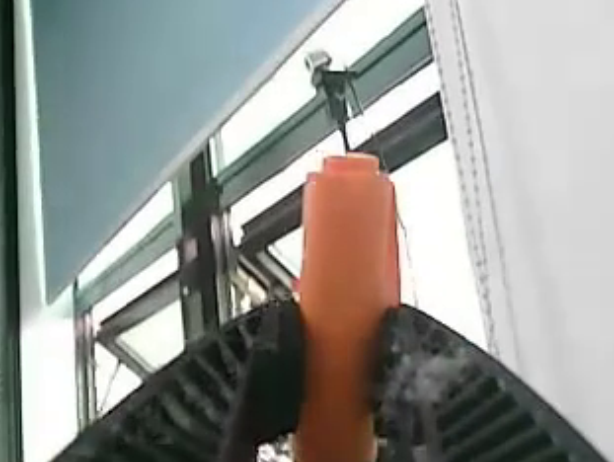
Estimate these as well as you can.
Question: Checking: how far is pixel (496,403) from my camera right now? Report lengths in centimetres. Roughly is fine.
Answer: 10

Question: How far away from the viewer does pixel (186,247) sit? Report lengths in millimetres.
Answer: 1762

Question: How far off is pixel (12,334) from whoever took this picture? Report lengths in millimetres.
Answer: 2554

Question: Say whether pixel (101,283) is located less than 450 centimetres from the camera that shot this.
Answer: yes

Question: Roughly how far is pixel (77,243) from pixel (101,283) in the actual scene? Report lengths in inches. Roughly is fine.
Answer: 13

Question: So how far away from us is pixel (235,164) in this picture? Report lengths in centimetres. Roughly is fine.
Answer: 156

